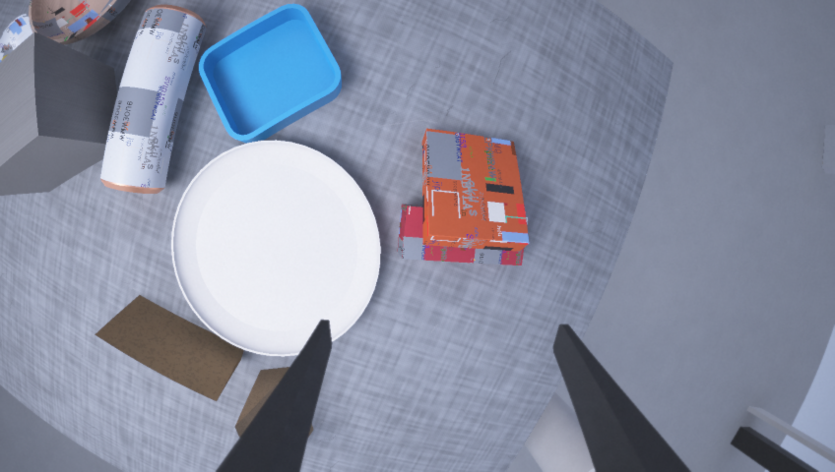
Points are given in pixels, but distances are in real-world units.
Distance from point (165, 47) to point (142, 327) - 20 centimeters
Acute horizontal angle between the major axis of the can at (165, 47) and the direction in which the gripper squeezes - 79 deg
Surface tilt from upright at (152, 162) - 29 deg
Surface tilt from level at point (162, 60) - 36 deg
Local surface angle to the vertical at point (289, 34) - 90 deg
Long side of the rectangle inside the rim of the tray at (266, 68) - 8 centimeters
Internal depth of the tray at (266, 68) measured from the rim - 2 centimeters
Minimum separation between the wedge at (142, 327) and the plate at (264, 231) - 1 centimeter
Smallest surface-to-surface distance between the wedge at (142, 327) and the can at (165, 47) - 9 centimeters
